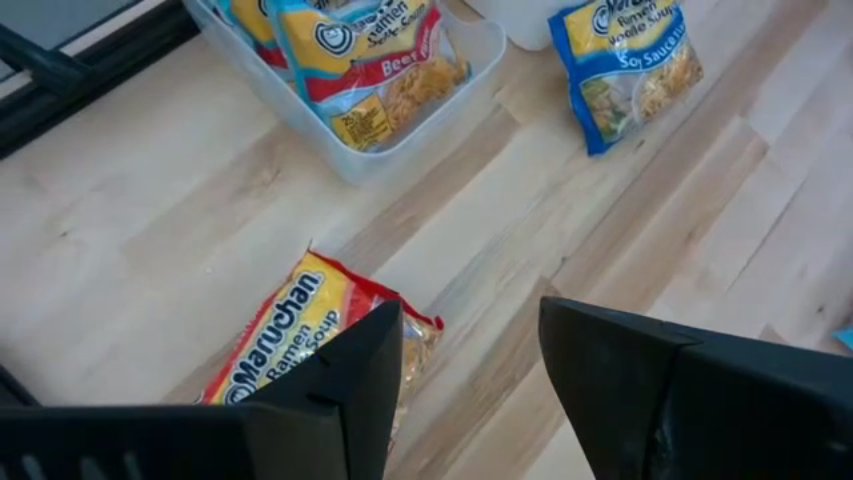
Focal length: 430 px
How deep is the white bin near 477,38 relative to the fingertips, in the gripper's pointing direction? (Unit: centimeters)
Around 24.8 centimetres forward.

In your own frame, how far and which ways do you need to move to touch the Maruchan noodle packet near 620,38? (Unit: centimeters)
13.9 centimetres to the right, 9.3 centimetres up and 27.8 centimetres forward in the hand's frame.

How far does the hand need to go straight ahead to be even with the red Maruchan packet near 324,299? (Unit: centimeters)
15.3 centimetres along the approach axis.

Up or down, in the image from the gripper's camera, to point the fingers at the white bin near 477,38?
Nudge it up.

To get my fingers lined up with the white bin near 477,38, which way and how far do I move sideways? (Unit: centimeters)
For the white bin near 477,38: 2.3 centimetres to the right.

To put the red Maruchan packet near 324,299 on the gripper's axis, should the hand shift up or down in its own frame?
In the gripper's own frame, pointing straight at the red Maruchan packet near 324,299 requires the gripper to move down.

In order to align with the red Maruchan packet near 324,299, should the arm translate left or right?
Going by the photo, left.

